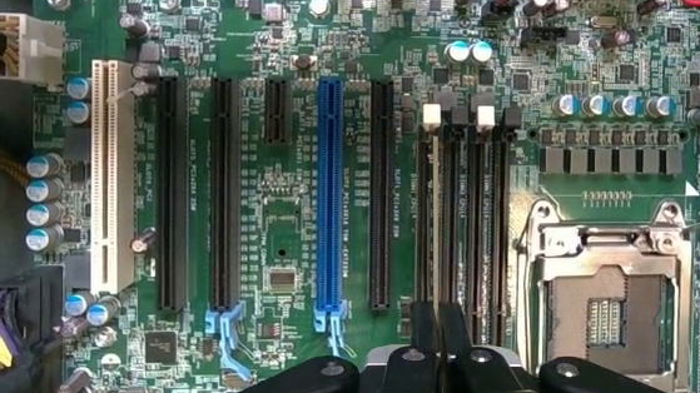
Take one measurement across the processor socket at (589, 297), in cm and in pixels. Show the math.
Real size: about 7.0 cm
Endpoints: (534, 297), (691, 299)
Apparent size = sqrt((691 - 534)^2 + (299 - 297)^2) = 157 px
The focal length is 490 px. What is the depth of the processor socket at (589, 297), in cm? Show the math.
Depth = focal length * real size / apparent size = 490 * 7.0 / 157 = 21.8 cm
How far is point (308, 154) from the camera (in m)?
0.20
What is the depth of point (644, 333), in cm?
20.8
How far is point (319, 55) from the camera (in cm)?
19.9
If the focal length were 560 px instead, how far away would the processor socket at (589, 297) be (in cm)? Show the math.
Depth = focal length * real size / apparent size = 560 * 7.0 / 157 = 25.0 cm
